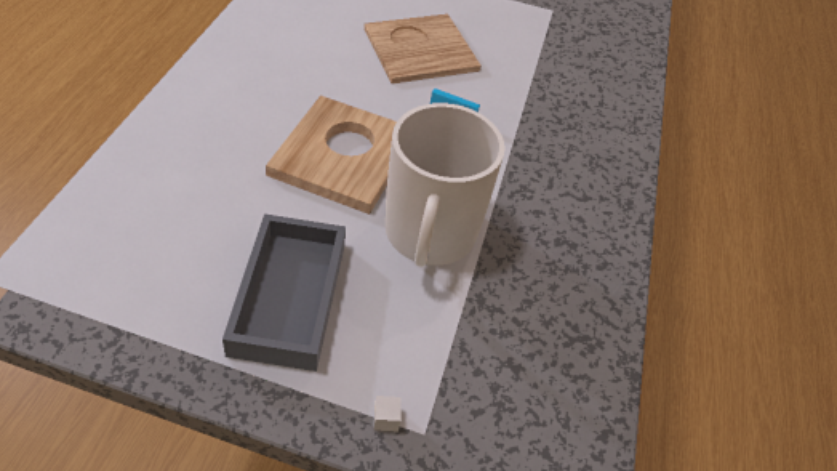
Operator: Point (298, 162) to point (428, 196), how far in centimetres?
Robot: Around 17.2 cm.
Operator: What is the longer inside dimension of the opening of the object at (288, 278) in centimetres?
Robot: Around 11.4 cm.
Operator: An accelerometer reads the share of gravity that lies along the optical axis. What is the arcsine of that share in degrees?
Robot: Around 51°.
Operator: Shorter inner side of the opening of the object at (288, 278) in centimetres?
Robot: Around 6.0 cm.
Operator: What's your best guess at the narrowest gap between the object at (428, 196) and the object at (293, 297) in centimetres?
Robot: Around 3.9 cm.
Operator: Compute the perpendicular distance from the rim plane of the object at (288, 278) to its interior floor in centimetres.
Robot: Around 2.0 cm.
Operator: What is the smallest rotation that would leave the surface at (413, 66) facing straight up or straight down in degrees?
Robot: Around 2°.
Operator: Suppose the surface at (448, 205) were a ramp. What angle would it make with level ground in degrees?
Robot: Around 89°.
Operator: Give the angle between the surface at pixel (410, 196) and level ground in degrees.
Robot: Around 89°.
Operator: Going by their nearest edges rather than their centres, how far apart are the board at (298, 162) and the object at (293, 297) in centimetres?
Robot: Around 4.3 cm.
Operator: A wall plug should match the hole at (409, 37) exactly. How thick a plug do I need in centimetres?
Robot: Around 4.6 cm.
